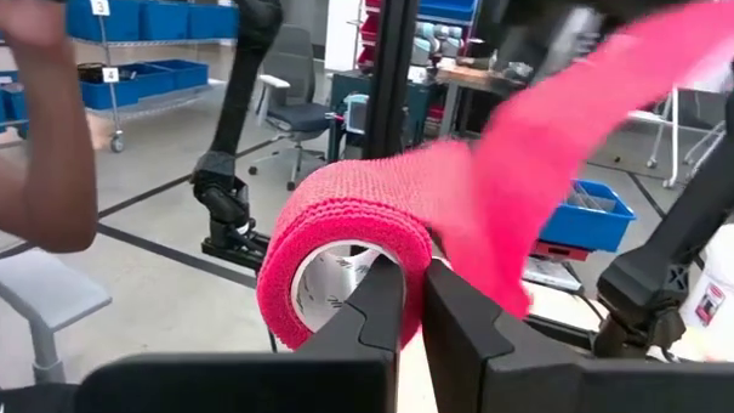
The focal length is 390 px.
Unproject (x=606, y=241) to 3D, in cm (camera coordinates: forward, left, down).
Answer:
(177.8, -110.9, 16.1)

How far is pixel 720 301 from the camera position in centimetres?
151.9

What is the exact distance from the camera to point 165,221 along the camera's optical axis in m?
2.256

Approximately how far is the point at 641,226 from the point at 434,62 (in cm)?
204.3

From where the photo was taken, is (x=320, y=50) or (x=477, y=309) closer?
(x=477, y=309)

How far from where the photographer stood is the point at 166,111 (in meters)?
4.038

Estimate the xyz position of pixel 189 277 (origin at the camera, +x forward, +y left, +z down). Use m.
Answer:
(1.858, 0.834, 0.335)

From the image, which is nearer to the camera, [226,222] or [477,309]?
[477,309]

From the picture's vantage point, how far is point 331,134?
2.545 metres

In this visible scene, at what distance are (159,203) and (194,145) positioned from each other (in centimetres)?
104.3

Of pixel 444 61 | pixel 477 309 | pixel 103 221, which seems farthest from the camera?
pixel 444 61

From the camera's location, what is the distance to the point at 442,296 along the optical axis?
79 millimetres

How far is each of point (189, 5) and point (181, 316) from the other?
2798 mm

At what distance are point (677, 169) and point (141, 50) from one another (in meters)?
5.188

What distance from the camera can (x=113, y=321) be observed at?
5.185 ft

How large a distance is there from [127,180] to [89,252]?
0.839m

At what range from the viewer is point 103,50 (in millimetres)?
2895

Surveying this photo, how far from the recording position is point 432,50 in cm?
226.5

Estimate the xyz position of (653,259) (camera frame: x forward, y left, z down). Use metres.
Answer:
(0.443, -0.333, 0.061)

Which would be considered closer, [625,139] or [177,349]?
[177,349]

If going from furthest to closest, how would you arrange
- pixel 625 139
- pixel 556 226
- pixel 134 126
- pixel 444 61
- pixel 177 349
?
pixel 625 139 > pixel 134 126 > pixel 444 61 > pixel 556 226 > pixel 177 349

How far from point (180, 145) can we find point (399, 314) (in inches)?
142.31

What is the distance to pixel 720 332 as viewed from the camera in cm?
151.3
